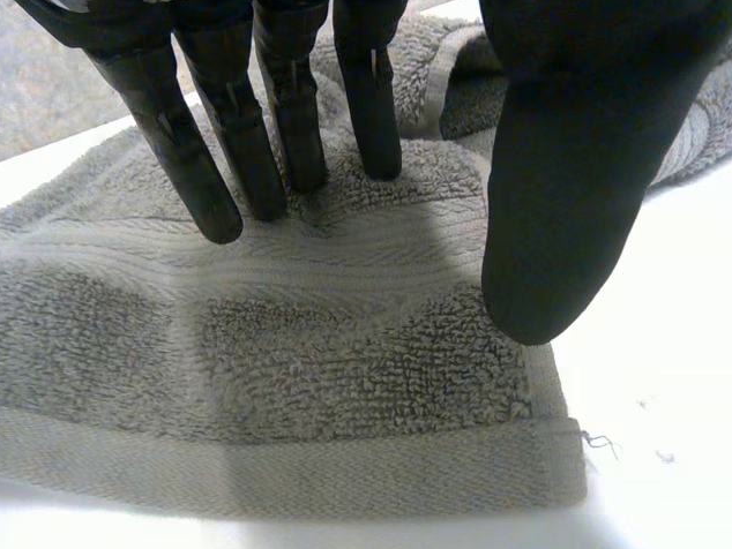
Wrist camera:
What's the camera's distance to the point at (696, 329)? About 12.9 cm from the camera.
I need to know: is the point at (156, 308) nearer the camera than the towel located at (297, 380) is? no
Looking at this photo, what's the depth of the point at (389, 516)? Looks like 11.5 cm.
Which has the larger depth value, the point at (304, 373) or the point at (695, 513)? The point at (304, 373) is the farther one.
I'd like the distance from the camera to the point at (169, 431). Maybe 13.7 cm.
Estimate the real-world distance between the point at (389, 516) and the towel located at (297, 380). 4.5 cm
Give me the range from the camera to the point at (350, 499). About 11.8 cm from the camera.
